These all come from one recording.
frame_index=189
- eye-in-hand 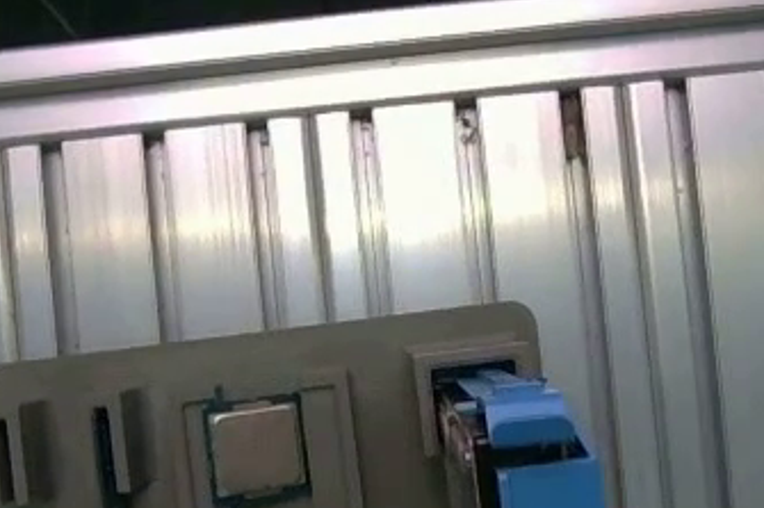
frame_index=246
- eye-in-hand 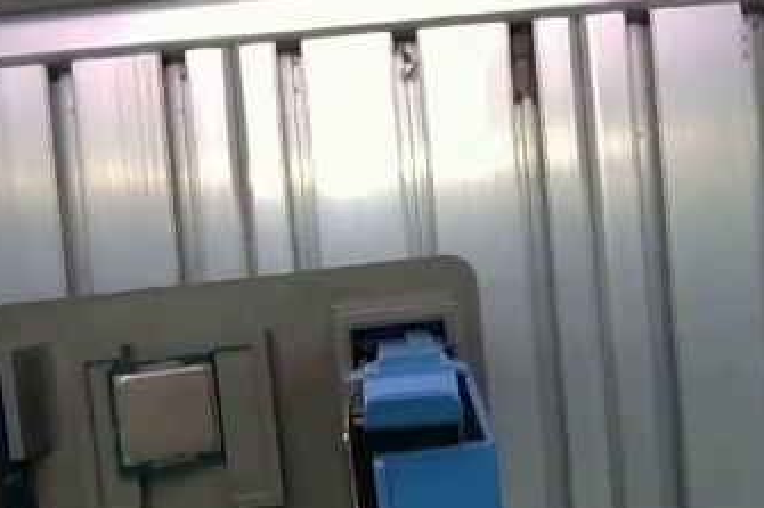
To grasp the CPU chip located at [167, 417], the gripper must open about 3.3 centimetres.
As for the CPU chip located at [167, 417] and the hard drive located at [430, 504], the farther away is the CPU chip.
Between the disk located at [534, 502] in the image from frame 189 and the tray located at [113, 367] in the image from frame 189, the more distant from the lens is the tray.
